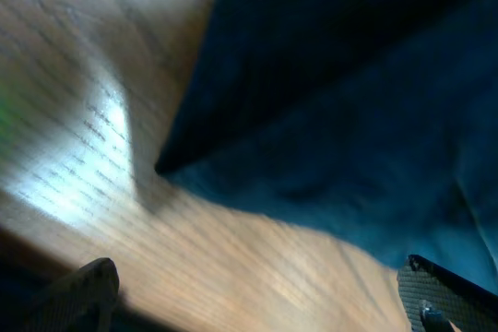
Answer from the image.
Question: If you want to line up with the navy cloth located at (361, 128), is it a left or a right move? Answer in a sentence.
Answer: Compared with the jaws, the navy cloth located at (361, 128) is off to the right.

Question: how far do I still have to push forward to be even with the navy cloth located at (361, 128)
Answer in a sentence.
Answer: Along the tool axis, the navy cloth located at (361, 128) sits beyond the tool tip by 1.0 cm.

